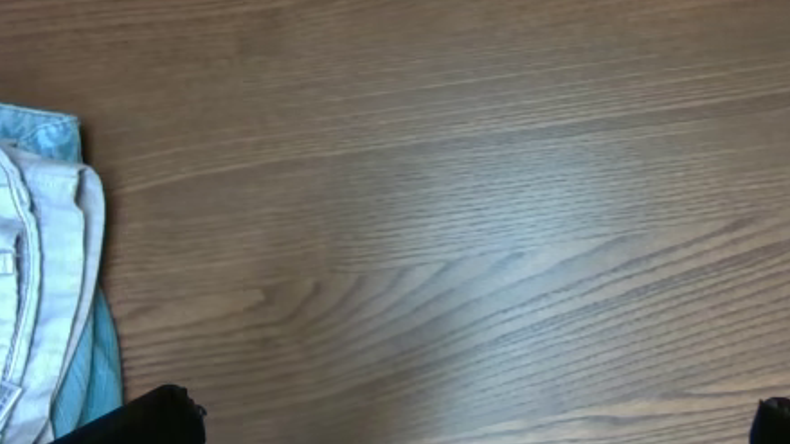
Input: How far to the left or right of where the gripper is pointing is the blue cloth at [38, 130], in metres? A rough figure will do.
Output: left 0.28 metres
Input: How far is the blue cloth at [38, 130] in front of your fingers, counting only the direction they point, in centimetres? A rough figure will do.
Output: 28 centimetres
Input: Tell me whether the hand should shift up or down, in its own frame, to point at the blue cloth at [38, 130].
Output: down
